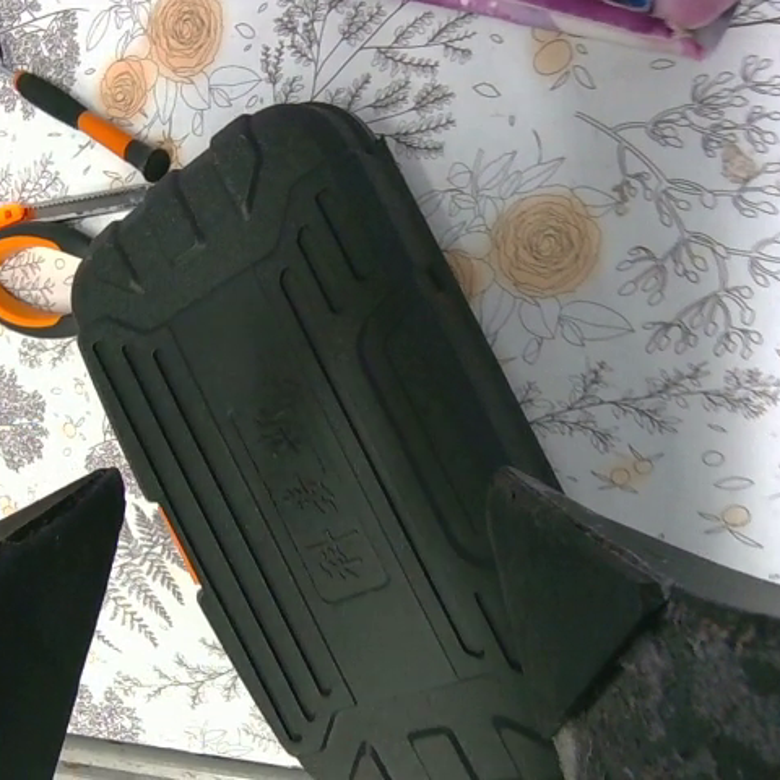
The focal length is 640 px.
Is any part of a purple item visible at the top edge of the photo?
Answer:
Yes, at the upper right.
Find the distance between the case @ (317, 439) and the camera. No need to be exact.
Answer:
22 cm.
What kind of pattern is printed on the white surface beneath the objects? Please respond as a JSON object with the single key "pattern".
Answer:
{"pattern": "floral"}
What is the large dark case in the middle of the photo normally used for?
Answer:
Storing and carrying tools.
